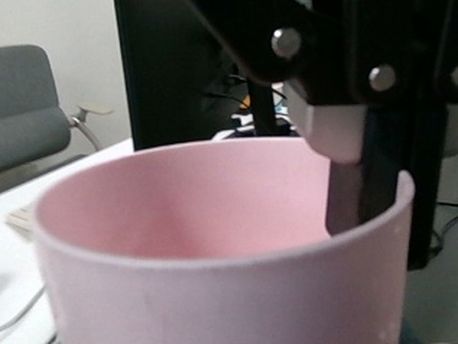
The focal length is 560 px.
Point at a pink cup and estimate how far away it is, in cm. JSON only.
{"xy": [229, 331], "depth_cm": 8.3}
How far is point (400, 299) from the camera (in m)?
0.11
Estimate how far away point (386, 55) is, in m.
0.10
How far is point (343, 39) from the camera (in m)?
0.11
